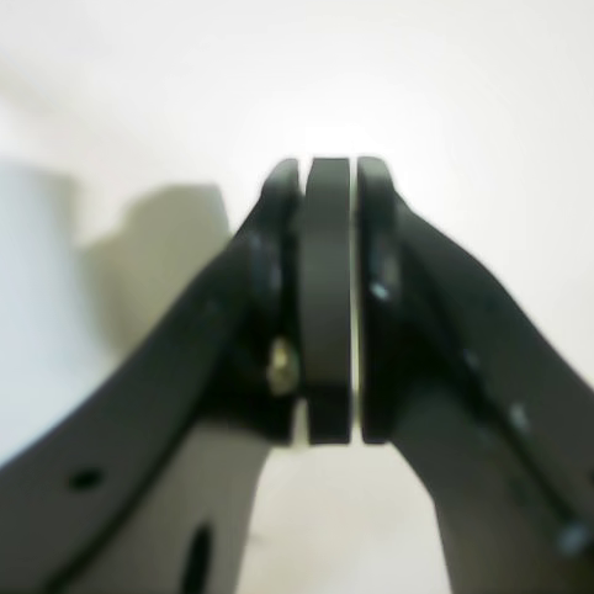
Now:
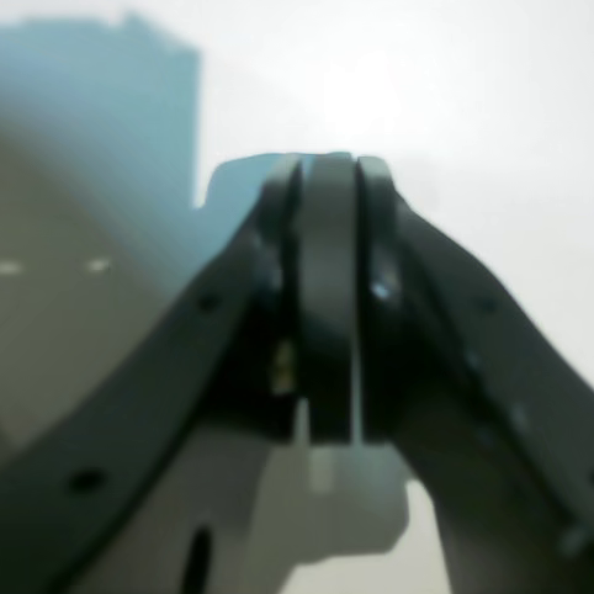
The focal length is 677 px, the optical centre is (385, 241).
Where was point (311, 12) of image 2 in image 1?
[310, 97]
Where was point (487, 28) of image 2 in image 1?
[402, 111]
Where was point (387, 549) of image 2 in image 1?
hidden
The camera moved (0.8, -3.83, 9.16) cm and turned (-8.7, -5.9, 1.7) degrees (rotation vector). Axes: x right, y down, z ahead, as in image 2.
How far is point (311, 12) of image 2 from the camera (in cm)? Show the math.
In image 1: (310, 97)
Lens distortion: small
Corrected for the turn = (310, 97) rotated by (8.7, 5.9, -1.7) degrees = (372, -12)
Parallax in x = 372 − 311 = 61 px
Pixels from centre = 372 − 385 = -13 px
Depth = (focal length × move right − pixels from centre × move ahead) ÷ parallax = (677 × 0.8 − (-13) × 9.16) ÷ 61 = (541.6 − (-119.08)) ÷ 61 = 660.68 ÷ 61 = 10.8 cm
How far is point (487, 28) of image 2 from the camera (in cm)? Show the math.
In image 1: (402, 111)
Lens distortion: small
Corrected for the turn = (402, 111) rotated by (8.7, 5.9, -1.7) degrees = (469, -3)
Parallax in y = -3 − 28 = -31 px
Pixels from centre = -3 − 241 = -244 px
Depth = (focal length × move down − pixels from centre × move ahead) ÷ parallax = (677 × (-3.83) − (-244) × 9.16) ÷ (-31) = (-2592.91 − (-2235.04)) ÷ (-31) = -357.87 ÷ (-31) = 11.5 cm
